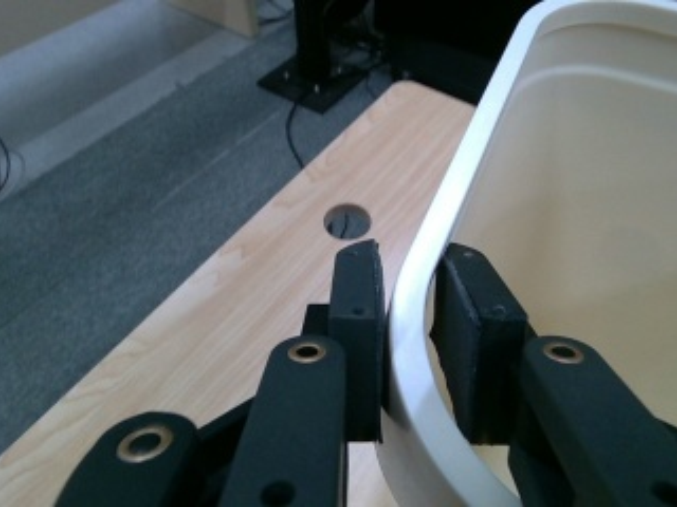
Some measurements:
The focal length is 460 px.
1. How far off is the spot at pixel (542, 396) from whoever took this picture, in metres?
0.061 metres.
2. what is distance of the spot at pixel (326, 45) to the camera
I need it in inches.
63.4 inches.
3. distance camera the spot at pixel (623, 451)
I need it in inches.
2.0 inches.
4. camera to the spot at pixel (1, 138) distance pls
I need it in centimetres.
158.3 centimetres.
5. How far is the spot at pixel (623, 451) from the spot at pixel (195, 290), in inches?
16.7 inches.
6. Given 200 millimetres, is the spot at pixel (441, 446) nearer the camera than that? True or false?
True.
